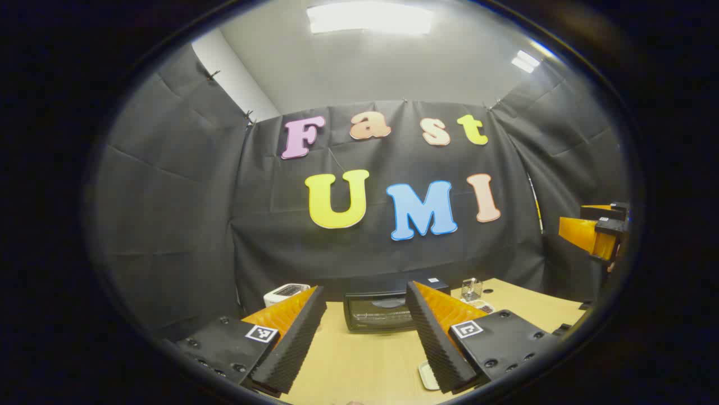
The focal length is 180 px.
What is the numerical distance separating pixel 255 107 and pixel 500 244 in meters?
2.76

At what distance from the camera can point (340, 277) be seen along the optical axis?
0.89 metres

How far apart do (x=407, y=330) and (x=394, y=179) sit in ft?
2.77

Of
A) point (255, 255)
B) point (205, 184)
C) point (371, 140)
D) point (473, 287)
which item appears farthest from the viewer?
point (371, 140)

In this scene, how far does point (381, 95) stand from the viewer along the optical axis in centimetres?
204.4

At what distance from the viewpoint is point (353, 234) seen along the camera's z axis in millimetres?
922

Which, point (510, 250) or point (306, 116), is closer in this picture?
point (510, 250)

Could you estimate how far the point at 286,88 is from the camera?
5.974ft

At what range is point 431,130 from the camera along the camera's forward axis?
42.09 inches

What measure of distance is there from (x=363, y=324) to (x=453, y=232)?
696 millimetres

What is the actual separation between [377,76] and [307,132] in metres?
1.54

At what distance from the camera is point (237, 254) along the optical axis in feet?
2.89

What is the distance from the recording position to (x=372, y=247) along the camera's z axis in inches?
35.77

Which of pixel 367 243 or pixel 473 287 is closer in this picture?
pixel 473 287

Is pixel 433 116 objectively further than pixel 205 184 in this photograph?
Yes

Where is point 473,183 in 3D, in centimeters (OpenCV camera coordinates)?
(69.7, -16.3, 93.9)

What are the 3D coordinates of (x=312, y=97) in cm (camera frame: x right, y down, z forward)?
(-66.5, -175.8, 204.6)

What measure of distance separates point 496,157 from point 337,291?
4.725 ft

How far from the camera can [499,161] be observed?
960mm

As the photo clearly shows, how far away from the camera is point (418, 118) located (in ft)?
3.64

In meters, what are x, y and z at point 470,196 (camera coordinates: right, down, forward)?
(0.656, -0.071, 0.921)

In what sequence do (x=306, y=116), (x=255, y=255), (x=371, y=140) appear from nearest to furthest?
(x=255, y=255)
(x=371, y=140)
(x=306, y=116)

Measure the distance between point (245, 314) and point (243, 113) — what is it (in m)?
1.78
